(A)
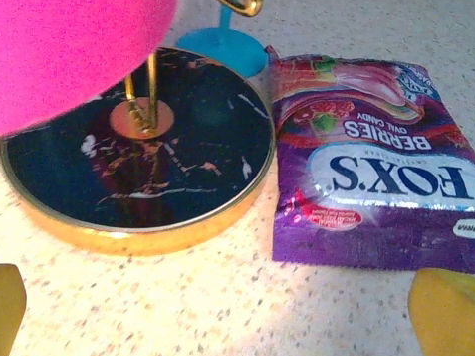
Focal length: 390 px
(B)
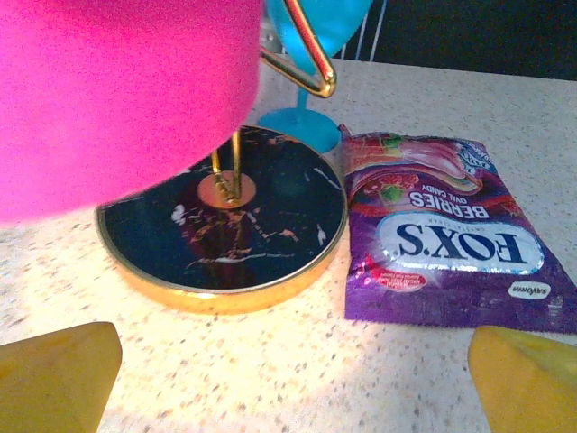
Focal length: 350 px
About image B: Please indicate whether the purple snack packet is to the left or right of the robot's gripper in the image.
right
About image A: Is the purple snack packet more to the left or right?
right
